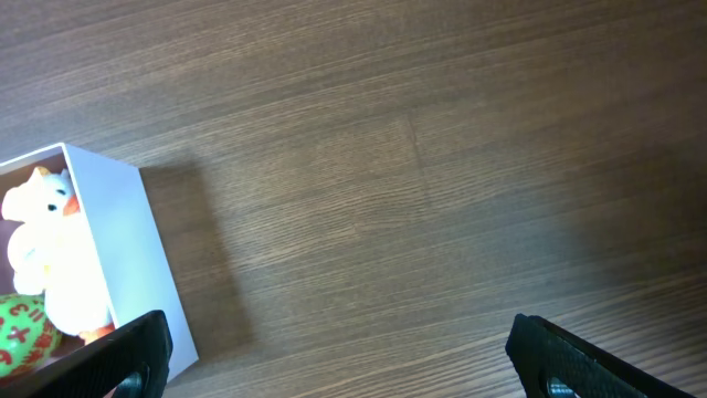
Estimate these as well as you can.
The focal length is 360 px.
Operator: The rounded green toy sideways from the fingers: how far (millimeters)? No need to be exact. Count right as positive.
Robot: -254
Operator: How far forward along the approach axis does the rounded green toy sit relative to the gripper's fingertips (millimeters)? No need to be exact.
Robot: 136
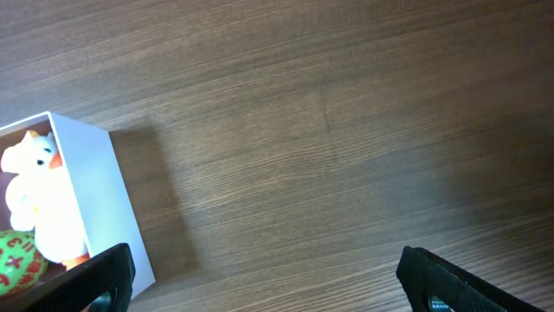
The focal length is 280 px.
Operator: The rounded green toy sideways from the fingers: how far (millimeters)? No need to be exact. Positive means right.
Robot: -254
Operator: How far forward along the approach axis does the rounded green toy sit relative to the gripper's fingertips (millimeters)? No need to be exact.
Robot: 136
